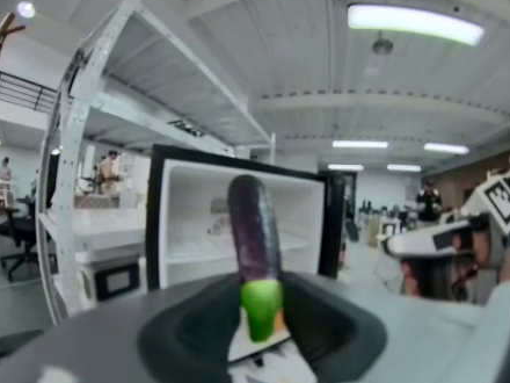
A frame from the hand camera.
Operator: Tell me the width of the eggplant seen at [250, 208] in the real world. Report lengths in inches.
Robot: 1.0
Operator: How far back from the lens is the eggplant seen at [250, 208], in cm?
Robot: 11.2
